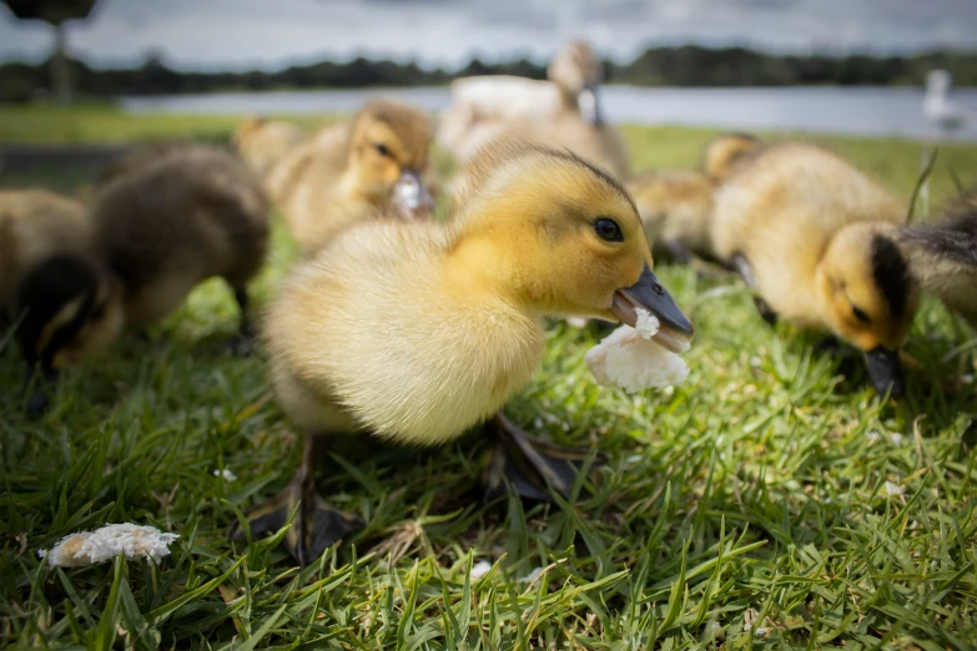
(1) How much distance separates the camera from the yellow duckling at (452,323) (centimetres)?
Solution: ~20.5 centimetres.
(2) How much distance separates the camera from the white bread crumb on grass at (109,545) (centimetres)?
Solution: ~19.6 centimetres.
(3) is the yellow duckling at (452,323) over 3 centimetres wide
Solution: Yes.
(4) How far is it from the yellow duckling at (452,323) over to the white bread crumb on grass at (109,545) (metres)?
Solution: ~0.093 metres.
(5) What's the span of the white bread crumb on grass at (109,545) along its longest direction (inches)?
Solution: ~1.3 inches.
